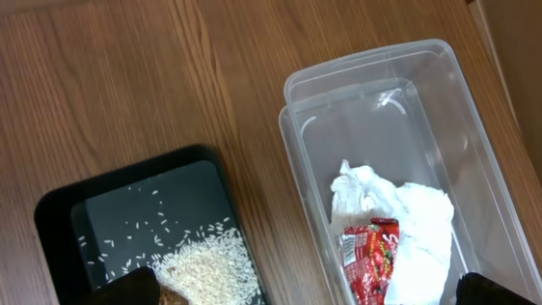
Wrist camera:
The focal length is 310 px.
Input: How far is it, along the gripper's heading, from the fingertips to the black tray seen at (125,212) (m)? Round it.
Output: Approx. 0.22 m.
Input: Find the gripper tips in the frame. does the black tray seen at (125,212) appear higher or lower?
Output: The black tray seen at (125,212) is higher in the frame.
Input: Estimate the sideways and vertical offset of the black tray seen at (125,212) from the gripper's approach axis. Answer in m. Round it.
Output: The gripper should go 0.21 m to the left and 0.12 m down.
